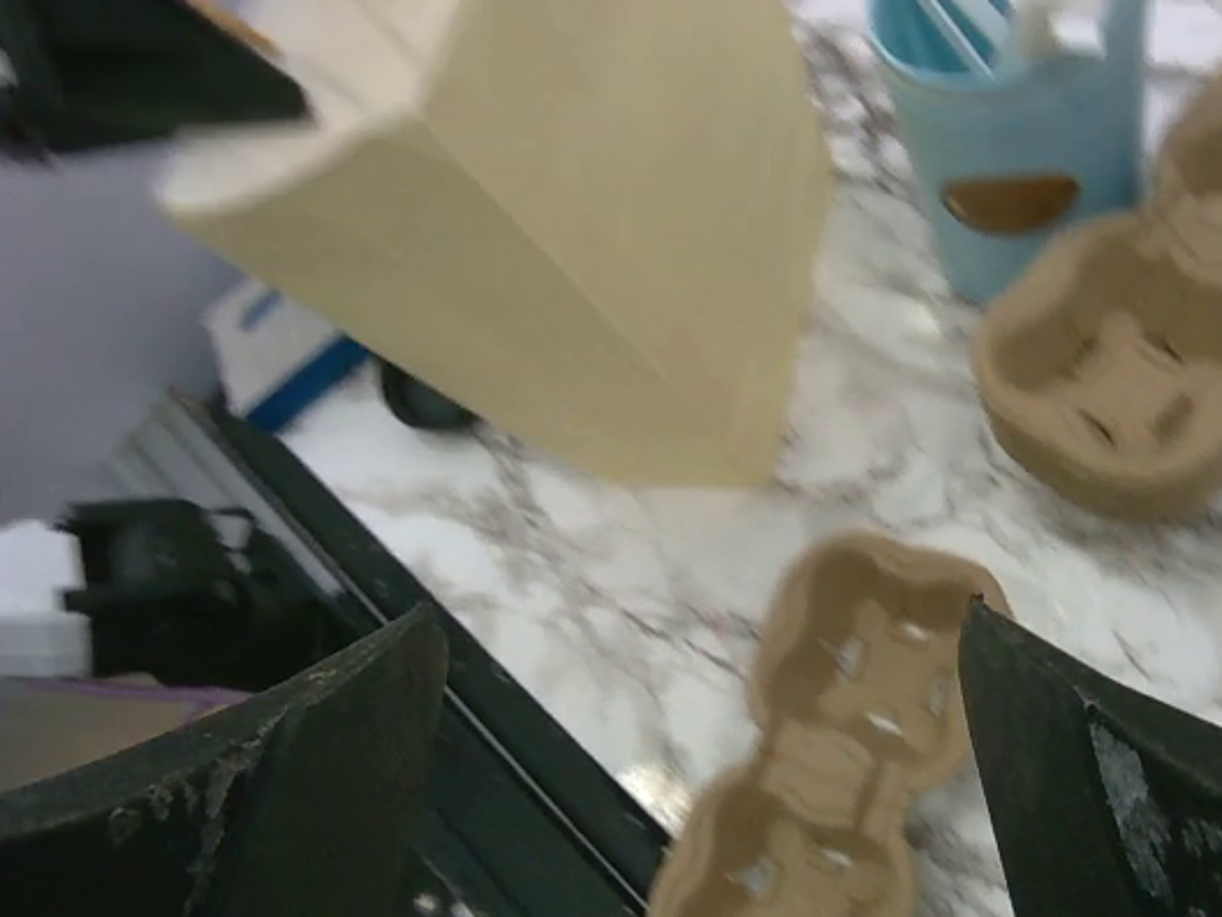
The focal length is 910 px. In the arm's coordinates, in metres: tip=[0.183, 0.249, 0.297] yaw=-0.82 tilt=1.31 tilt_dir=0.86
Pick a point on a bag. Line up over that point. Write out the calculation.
Bag: pixel (551, 197)
Spot straight below the gripper: (967, 810)
Gap right in the image ≈ -0.081 m
Gap up in the image ≈ 0.174 m
Image right, in the arm's axes = (cos(yaw), sin(yaw)) = (cos(-0.82), sin(-0.82)) = (0.682, -0.731)
Image up, in the arm's axes = (-sin(yaw), cos(yaw)) = (0.731, 0.682)
Move = gap right · image right + gap up · image up = -0.081 · (0.682, -0.731) + 0.174 · (0.731, 0.682) = (0.072, 0.178) m
Target = tip + move = (0.183, 0.249) + (0.072, 0.178) = (0.255, 0.427) m
Length of the move = √(0.072² + 0.178²) = 0.192 m
Lined up before the move (within 0.02 m)? 0.192 ≥ 0.02, so no
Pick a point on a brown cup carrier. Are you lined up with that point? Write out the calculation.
Brown cup carrier: pixel (783, 892)
Spot straight below the gripper: (967, 810)
Gap right in the image ≈ -0.084 m
Gap up in the image ≈ -0.031 m
Image right, in the arm's axes = (cos(yaw), sin(yaw)) = (cos(-0.82), sin(-0.82)) = (0.682, -0.731)
Image up, in the arm's axes = (-sin(yaw), cos(yaw)) = (0.731, 0.682)
Move = gap right · image right + gap up · image up = -0.084 · (0.682, -0.731) + (-0.031) · (0.731, 0.682) = (-0.080, 0.040) m
Target = tip + move = (0.183, 0.249) + (-0.080, 0.040) = (0.103, 0.289) m
Length of the move = √((-0.080)² + 0.040²) = 0.089 m
Lined up (within 0.02 m)? 0.089 ≥ 0.02, so no
